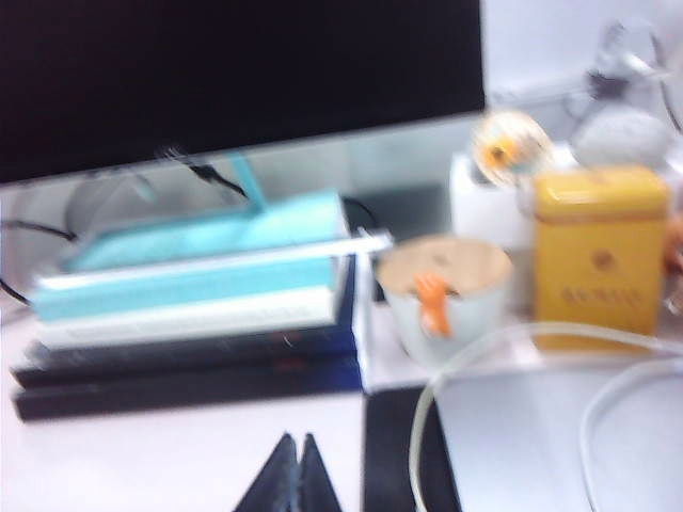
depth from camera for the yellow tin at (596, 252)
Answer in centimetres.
34.9 cm or so.
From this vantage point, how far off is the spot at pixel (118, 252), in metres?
0.471 m from the camera.
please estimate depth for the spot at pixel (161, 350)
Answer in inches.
15.5 in, roughly.
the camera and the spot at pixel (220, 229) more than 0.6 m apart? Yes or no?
no
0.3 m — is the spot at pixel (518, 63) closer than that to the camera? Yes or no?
no
